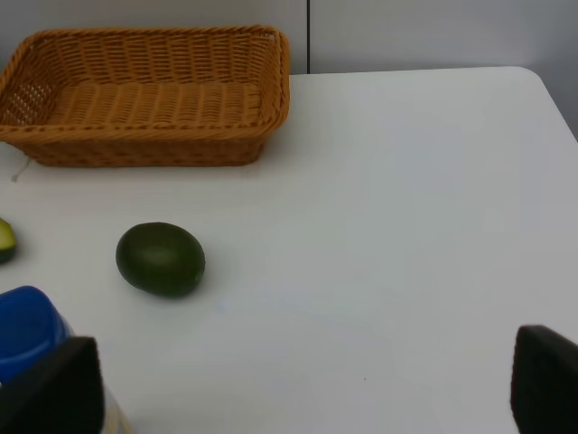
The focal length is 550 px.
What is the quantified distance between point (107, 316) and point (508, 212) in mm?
369

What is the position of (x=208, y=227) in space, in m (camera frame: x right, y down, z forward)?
(-0.077, 0.009, 0.512)

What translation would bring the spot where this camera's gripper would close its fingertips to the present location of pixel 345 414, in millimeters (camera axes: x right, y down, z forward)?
(36, 109, 270)

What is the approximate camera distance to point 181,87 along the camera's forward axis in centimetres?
67.1

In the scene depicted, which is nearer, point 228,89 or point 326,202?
point 326,202

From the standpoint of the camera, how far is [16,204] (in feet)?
1.754

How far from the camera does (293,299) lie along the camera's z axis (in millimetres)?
456

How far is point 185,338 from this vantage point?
433 millimetres

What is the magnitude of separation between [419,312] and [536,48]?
42.2 cm

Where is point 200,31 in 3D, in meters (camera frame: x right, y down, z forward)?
(-0.104, -0.215, 0.638)

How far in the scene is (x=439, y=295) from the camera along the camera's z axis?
0.457m

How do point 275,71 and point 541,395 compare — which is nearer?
point 541,395

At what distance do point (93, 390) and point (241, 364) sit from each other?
31.1 centimetres

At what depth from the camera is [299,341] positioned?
0.430 metres

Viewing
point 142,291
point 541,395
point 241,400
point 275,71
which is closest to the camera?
point 541,395

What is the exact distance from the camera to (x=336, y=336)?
0.432 m

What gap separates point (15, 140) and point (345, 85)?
14.38 inches

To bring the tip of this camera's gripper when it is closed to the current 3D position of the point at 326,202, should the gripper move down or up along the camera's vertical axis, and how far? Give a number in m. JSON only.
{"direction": "up", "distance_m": 0.044}

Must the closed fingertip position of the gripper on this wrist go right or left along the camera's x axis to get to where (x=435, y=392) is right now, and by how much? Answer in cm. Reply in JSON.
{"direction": "right", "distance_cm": 10.2}

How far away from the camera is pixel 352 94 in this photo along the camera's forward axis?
2.142ft

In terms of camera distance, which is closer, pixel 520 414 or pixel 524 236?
pixel 520 414

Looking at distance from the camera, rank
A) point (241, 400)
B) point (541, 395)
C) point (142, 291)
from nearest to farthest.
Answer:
point (541, 395)
point (241, 400)
point (142, 291)

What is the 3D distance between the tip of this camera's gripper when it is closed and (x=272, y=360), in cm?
30.9

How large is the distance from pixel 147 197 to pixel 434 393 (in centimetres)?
31.7

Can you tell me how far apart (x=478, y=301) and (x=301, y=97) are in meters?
0.322

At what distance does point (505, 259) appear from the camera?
481 millimetres

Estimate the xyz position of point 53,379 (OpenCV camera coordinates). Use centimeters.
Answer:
(-4.2, 2.9, 9.8)
